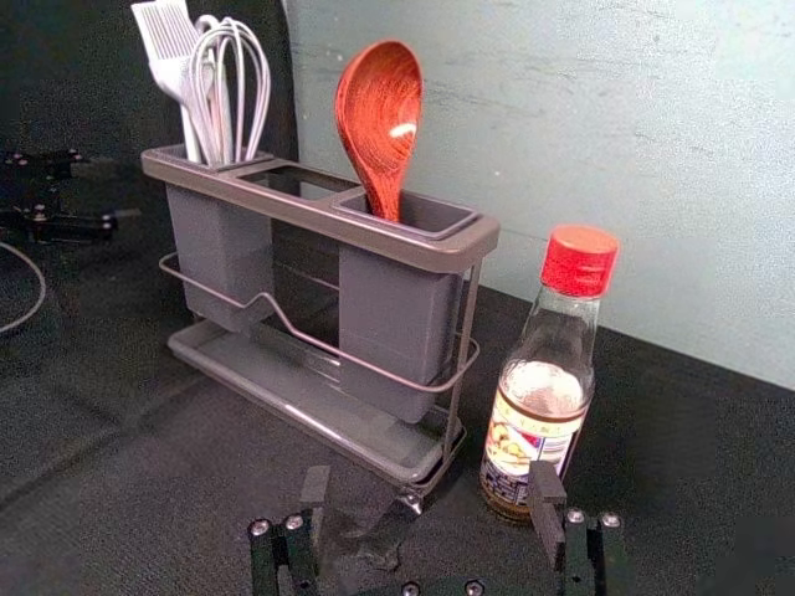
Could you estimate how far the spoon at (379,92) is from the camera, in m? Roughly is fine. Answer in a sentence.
In this image, the depth of the spoon at (379,92) is roughly 0.25 meters.

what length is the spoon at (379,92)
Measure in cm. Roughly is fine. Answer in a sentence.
The length of the spoon at (379,92) is about 7 centimeters.

